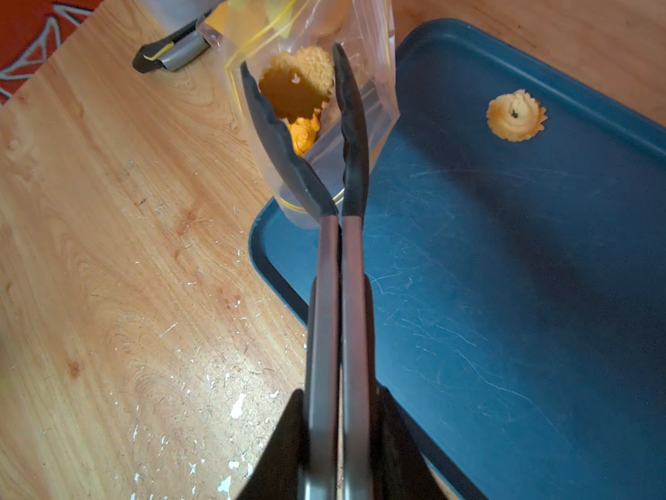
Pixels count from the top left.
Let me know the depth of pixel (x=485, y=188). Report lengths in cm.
21.7 centimetres.
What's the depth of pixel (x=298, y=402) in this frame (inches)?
3.4 inches.
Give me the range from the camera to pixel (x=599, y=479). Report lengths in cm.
17.3 centimetres.
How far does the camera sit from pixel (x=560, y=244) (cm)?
19.9 centimetres.
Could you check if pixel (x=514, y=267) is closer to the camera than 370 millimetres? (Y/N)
Y.
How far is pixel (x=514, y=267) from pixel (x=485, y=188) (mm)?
61 millimetres.
